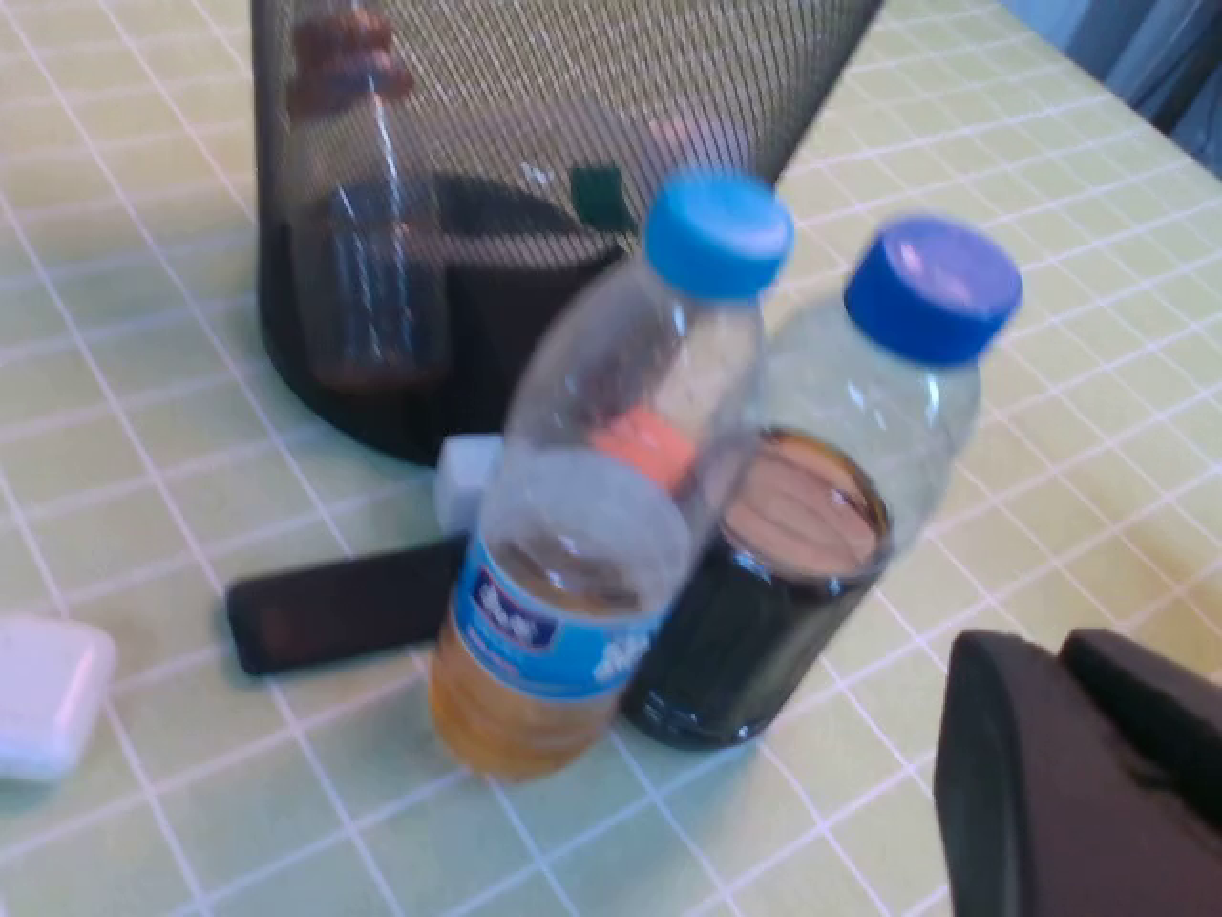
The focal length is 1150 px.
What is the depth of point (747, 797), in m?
0.407
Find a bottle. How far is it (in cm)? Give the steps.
Position in the image: (631, 440)
Edge pixels: (509, 424), (712, 522)
Span in the image = √((712 − 509)² + (522 − 424)²) = 225 px
True span ≈ 5.8 cm
Distance = focal length × true span / span in the image = 1150 × 5.8 / 225 = 29.6 cm
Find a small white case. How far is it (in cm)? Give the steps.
Position in the image: (58, 663)
Edge pixels: (57, 619), (57, 778)
Span in the image = 778 − 619 = 159 px
True span ≈ 5.1 cm
Distance = focal length × true span / span in the image = 1150 × 5.1 / 159 = 36.9 cm
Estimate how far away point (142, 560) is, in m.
0.410
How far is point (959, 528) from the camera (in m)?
0.514
